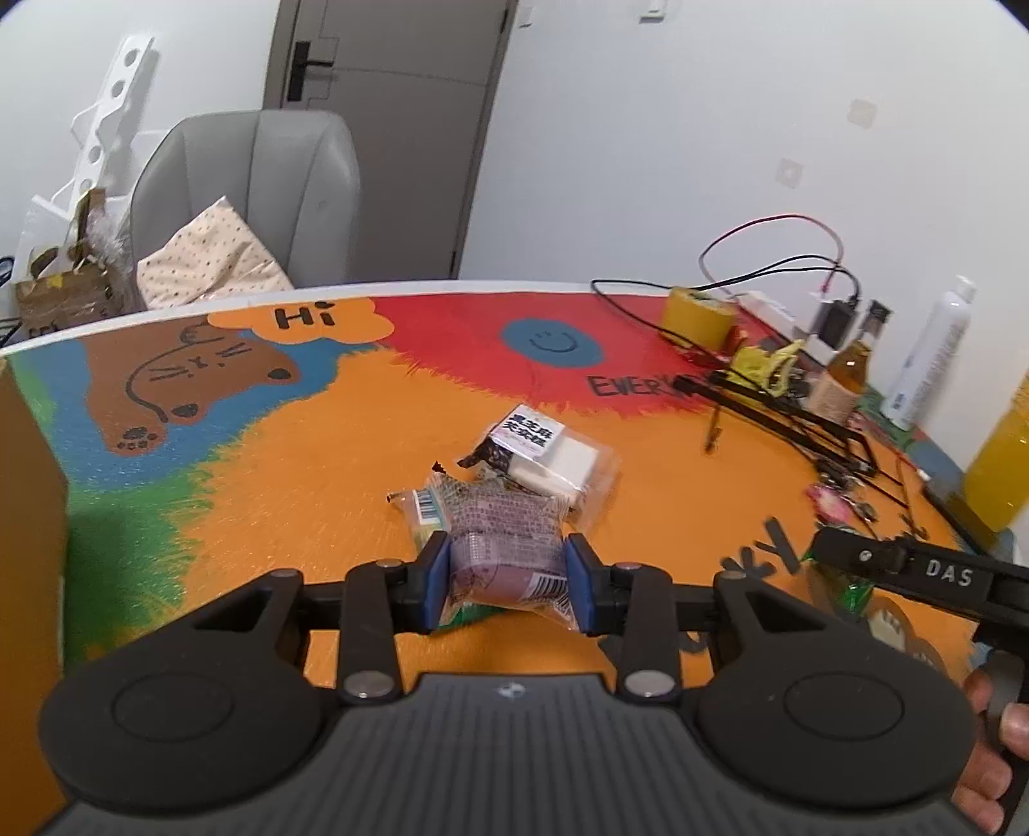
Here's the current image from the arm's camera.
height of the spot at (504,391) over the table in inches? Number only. 0.0
